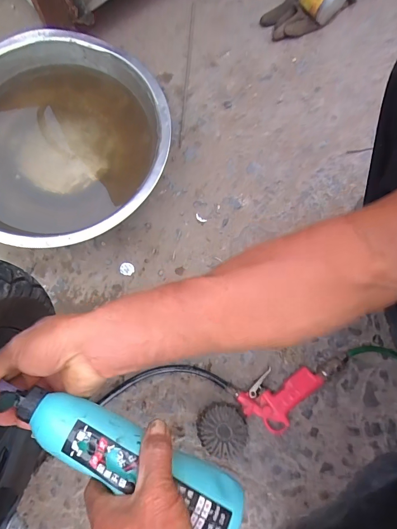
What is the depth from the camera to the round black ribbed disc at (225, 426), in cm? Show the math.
Edges: (222, 401), (223, 459)
Actual span across the line of sight ≈ 8.3 cm
Apparent span = √((223 − 222)² + (459 − 401)²) = 58 px
Focal length ≈ 340 px
Depth = focal length × actual span ÷ apparent span = 340 × 8.3 ÷ 58 = 48.7 cm
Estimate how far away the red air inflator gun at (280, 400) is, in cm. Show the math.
Edges: (243, 412), (325, 378)
Actual span across the line of sight ≈ 13.2 cm
Apparent span = √((325 − 243)² + (412 − 378)²) = 89 px
Depth = focal length × actual span ÷ apparent span = 340 × 13.2 ÷ 89 = 50.4 cm
